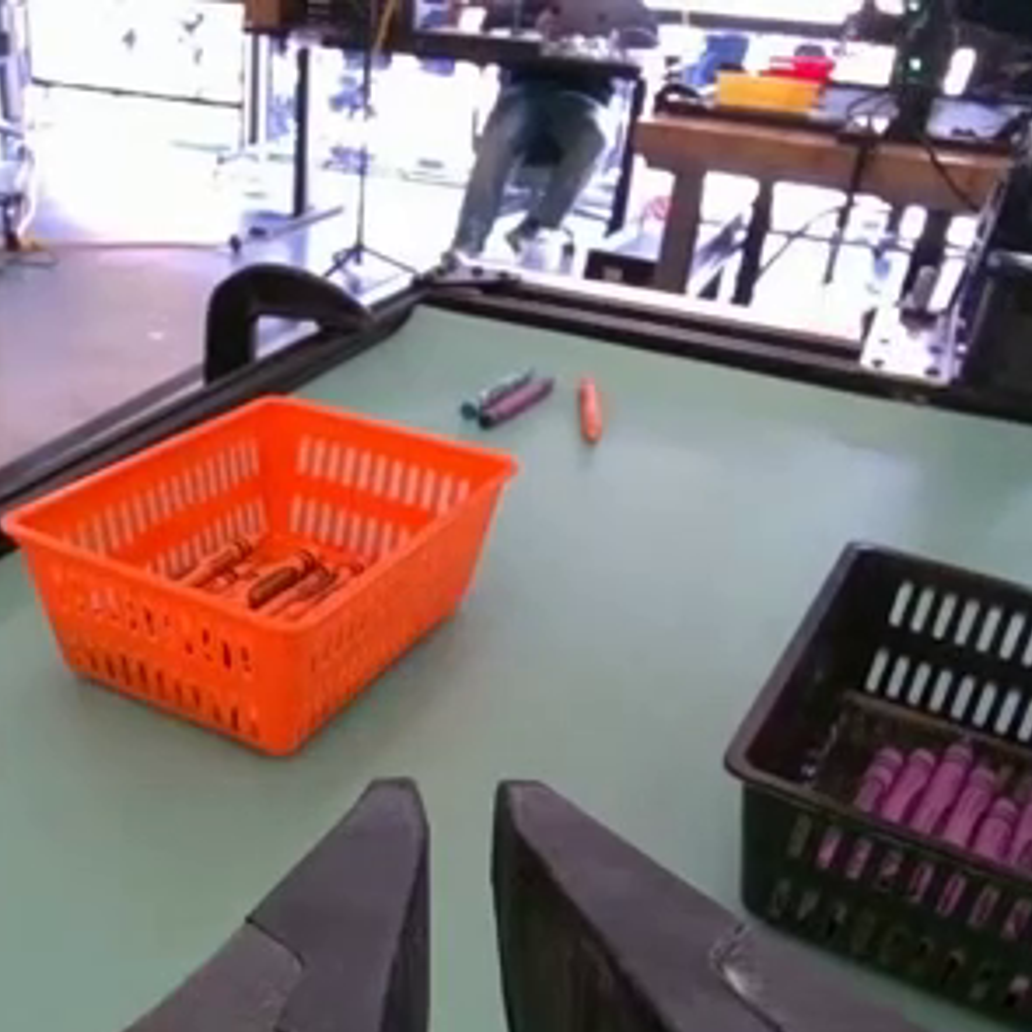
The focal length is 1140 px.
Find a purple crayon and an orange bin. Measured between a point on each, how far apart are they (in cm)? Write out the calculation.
Purple crayon: at (953, 771), depth ≈ 34.9 cm
Orange bin: at (292, 474), depth ≈ 47.3 cm
Gap across the image ≈ 23.8 cm
Depth gap = 47.3 - 34.9 = 12.4 cm
Total distance = sqrt(gap across the image^2 + depth gap^2) = sqrt(23.8^2 + 12.4^2) = 26.8 cm
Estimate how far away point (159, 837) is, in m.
0.32
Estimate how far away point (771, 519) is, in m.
0.53
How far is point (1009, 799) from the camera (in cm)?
34.2
